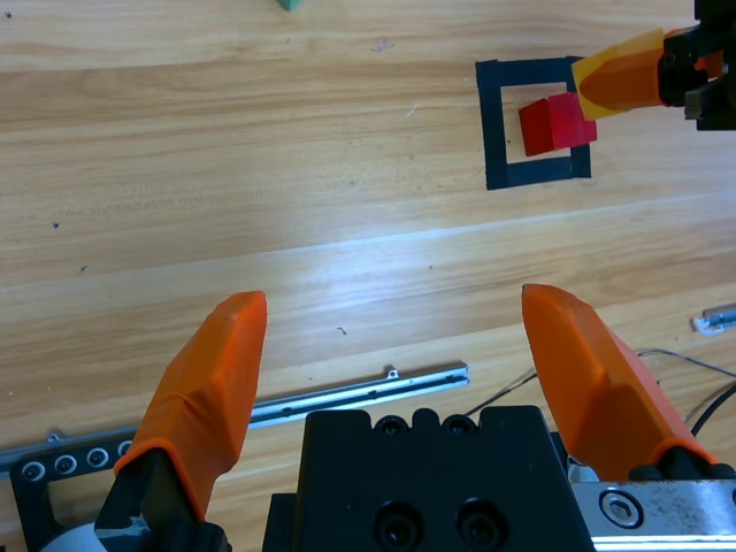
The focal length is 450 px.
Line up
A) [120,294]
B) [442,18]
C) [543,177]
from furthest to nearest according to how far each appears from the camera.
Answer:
[543,177] > [442,18] > [120,294]

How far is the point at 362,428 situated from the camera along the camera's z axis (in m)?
0.078

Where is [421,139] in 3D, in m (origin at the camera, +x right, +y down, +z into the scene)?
(0.044, -0.112, 0.361)

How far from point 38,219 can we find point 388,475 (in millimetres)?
338

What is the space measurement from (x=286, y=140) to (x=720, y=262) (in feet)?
1.409

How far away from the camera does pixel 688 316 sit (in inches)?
17.28

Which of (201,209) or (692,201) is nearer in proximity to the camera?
(201,209)

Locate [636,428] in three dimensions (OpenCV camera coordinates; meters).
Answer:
(0.053, 0.029, 0.088)

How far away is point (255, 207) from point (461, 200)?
0.543 ft

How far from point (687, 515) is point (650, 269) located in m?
0.420

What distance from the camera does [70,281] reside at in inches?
12.44

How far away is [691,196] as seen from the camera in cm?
42.4

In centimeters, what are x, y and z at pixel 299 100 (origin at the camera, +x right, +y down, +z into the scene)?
(-5.0, -13.4, 33.7)

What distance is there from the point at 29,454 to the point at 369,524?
34.6 centimetres

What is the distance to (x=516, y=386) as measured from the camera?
0.404m

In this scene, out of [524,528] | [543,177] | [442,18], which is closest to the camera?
[524,528]

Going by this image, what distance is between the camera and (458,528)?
0.062 metres

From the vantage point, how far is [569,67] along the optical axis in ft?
1.252

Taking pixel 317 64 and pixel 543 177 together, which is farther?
pixel 543 177

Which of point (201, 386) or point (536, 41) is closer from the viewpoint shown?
point (201, 386)

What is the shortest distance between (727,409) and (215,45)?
0.586 m

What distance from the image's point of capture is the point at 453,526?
2.41 inches

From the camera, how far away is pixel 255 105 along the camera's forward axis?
0.331 metres
